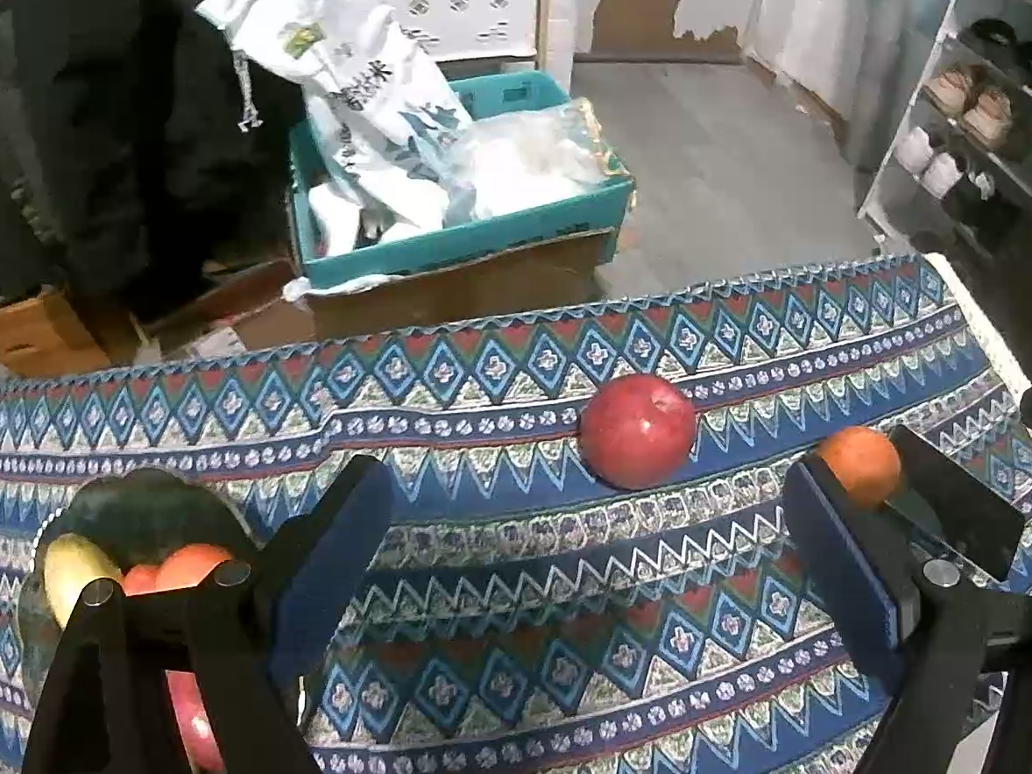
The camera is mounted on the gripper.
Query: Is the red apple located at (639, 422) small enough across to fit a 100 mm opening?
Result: yes
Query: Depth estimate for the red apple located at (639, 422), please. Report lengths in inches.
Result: 11.9
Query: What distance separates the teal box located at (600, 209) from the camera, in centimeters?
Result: 56.5
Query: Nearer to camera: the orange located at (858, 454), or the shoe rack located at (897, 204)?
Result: orange
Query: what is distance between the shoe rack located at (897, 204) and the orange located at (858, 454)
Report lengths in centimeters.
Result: 104.0
